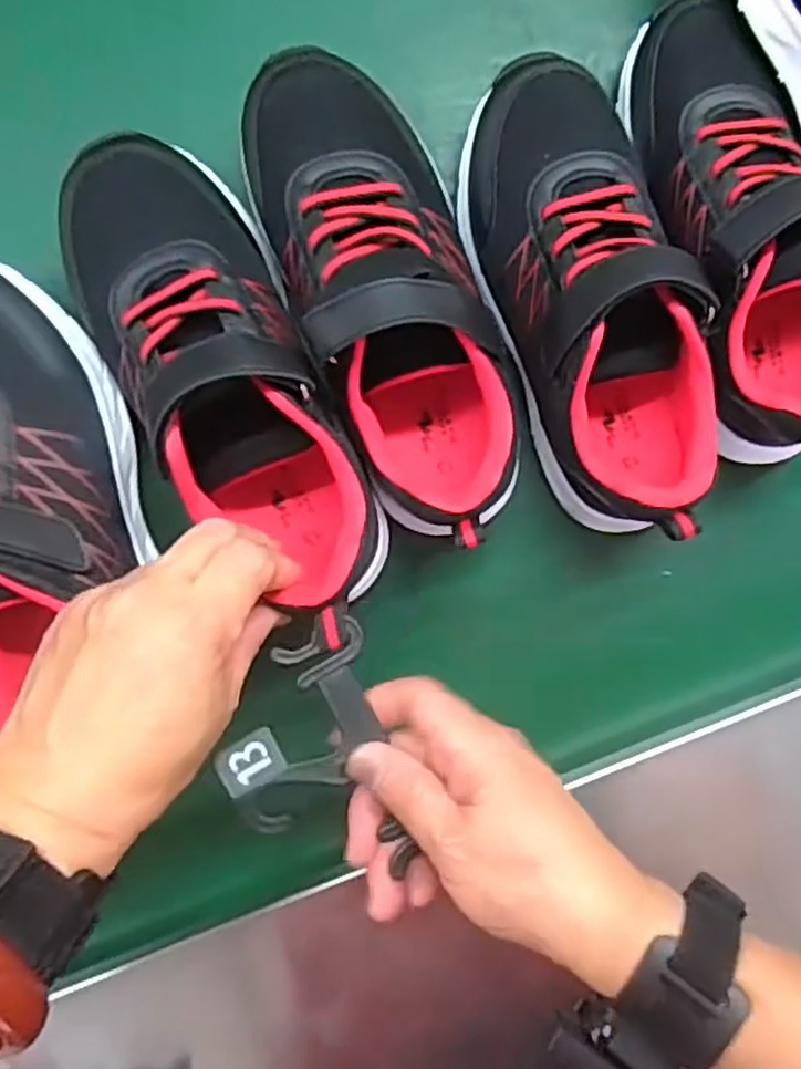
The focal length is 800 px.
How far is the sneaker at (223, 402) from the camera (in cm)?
32.5
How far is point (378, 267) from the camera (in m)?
0.307
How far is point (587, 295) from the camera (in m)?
0.310
